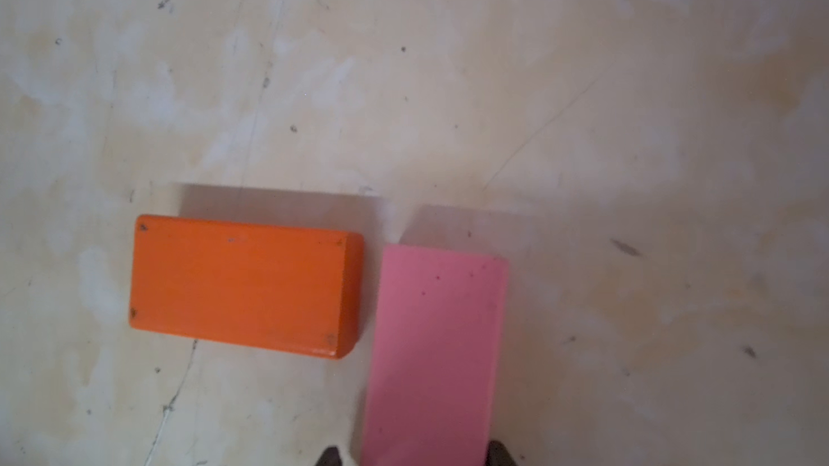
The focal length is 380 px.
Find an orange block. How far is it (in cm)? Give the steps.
Position in the image: (239, 284)
Endpoints: (242, 345), (251, 224)
Size in the image = √((251 − 242)² + (345 − 224)²) = 121 px
Real size ≈ 2.9 cm
Depth = focal length × real size / size in the image = 380 × 2.9 / 121 = 9.1 cm
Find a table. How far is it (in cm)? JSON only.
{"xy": [36, 103], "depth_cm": 12.6}
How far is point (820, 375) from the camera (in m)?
0.084
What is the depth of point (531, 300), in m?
0.096
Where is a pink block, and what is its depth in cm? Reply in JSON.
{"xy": [430, 388], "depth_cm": 8.6}
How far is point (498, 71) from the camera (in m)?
0.098
